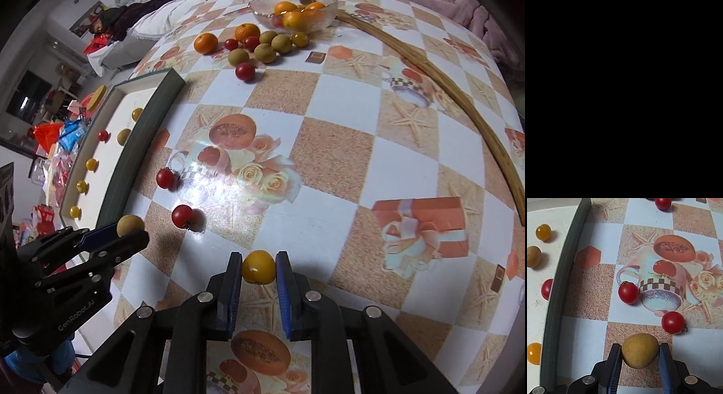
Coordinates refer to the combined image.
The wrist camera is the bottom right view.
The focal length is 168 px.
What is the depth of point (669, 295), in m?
0.18
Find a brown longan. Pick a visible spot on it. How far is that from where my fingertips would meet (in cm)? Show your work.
Where the fingertips would meet: at (640, 348), depth ≈ 13.1 cm
Brown longan: at (640, 353), depth ≈ 10.6 cm
Ahead = object depth − fingertip depth = 10.6 − 13.1 = -2.5 cm
Right of the fingertips ≈ 0.0 cm
Down from the fingertips ≈ -0.3 cm
Total distance = √(ahead² + right² + down²) = √((-2.5)² + 0.0² + (-0.3)²) = 2.5 cm
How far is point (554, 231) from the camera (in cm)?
18.8
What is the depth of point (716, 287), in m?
0.18
